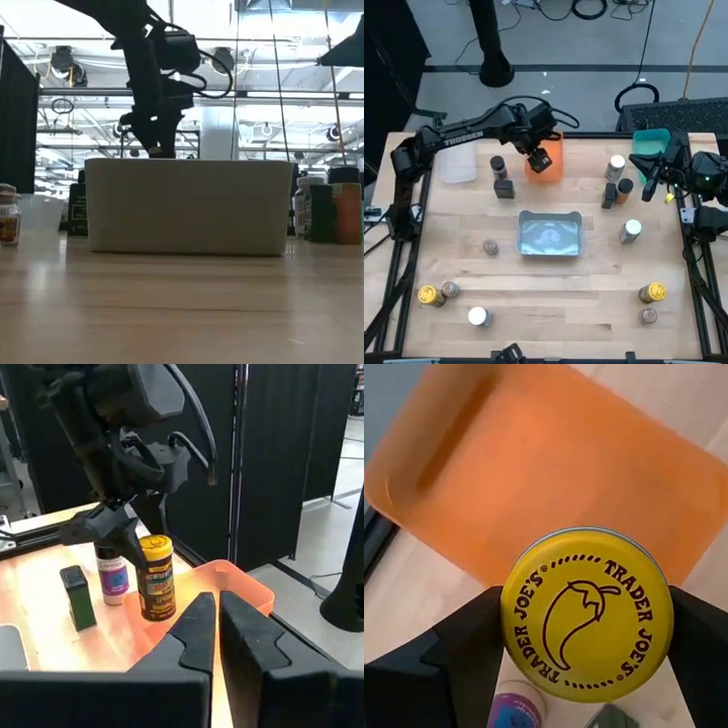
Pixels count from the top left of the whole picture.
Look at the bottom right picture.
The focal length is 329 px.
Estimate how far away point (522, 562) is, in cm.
8.8
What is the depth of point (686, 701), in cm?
8.8
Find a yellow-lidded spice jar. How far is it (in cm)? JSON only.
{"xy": [585, 613], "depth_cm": 8.5}
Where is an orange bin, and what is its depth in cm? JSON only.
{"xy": [558, 476], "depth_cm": 24.1}
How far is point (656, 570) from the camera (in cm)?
8.5
